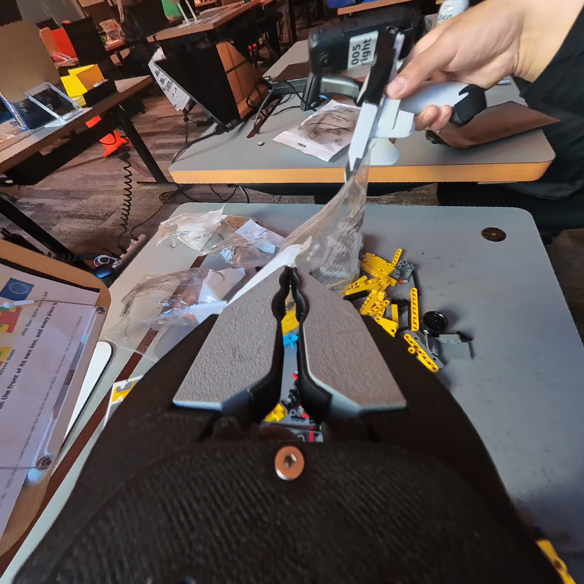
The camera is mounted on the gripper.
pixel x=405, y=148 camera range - 0.468 m
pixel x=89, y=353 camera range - 0.331 m
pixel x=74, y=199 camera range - 2.356 m
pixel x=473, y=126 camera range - 0.452 m
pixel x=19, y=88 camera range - 1.166 m
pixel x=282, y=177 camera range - 0.522 m
